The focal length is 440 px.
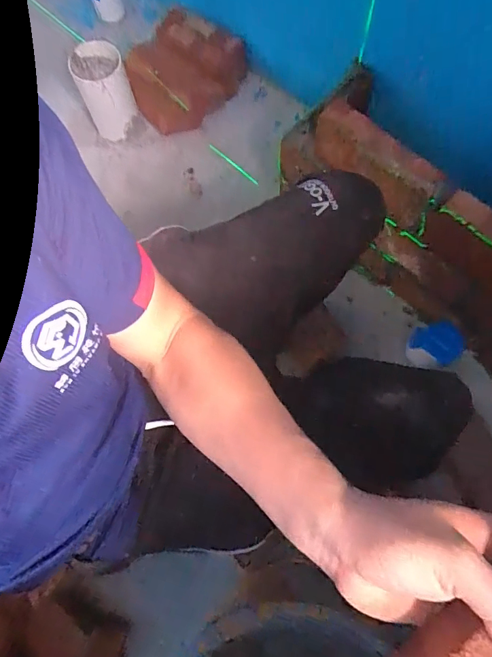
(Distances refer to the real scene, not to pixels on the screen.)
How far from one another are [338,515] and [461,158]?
745 millimetres

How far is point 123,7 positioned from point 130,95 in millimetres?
313

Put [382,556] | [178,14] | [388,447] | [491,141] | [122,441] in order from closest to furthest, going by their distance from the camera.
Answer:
[382,556]
[122,441]
[388,447]
[491,141]
[178,14]

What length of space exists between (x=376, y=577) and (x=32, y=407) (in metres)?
0.242

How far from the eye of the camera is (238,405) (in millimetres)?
333

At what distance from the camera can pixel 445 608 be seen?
0.270m

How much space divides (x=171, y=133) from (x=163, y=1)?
13.15 inches

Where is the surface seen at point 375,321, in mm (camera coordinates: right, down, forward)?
(281, -15, 961)

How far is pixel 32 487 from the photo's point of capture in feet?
1.080

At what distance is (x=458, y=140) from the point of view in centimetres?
75.8

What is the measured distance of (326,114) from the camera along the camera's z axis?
678mm

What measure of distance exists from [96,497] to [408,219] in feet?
1.952

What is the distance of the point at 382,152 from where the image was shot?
26.29 inches

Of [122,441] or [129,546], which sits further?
[129,546]

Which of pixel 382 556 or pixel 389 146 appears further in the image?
pixel 389 146

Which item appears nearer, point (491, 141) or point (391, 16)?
point (391, 16)

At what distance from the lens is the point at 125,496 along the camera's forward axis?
1.556 ft

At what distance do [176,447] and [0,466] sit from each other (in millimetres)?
226

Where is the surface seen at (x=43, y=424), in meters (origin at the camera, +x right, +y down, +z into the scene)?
(-0.147, 0.070, 0.322)

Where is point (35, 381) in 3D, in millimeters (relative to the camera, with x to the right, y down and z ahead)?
(-142, 36, 300)

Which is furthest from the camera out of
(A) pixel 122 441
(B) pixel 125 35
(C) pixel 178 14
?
(B) pixel 125 35

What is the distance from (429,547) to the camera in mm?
231

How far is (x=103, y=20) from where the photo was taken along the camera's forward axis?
113.4 cm
